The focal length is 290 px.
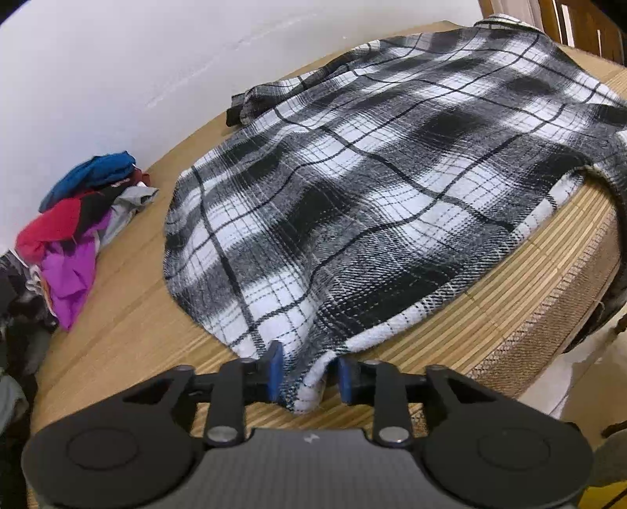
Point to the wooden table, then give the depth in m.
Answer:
(129,325), 0.282 m

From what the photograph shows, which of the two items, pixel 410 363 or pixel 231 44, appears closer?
pixel 410 363

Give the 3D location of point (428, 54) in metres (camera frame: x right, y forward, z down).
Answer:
(0.223, 0.406, -0.430)

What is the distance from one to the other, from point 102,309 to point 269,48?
739 millimetres

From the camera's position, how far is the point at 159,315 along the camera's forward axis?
10.49 inches

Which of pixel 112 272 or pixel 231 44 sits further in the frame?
pixel 231 44

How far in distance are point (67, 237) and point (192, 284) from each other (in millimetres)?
392

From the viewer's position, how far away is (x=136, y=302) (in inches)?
11.96

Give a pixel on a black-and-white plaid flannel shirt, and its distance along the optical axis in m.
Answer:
(372,188), 0.227 m

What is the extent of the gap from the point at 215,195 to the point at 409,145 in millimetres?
227

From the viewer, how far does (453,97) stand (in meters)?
0.264

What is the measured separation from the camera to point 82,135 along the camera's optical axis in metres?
0.535

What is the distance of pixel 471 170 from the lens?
0.192 meters

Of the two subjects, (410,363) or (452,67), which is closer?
(410,363)

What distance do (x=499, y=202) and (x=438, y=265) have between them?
69 mm

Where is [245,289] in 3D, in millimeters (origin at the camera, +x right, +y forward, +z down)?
(-51, 225, 8)

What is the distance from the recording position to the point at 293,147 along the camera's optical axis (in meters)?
0.323

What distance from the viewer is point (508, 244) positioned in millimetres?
150

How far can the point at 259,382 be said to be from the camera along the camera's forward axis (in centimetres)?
9.6
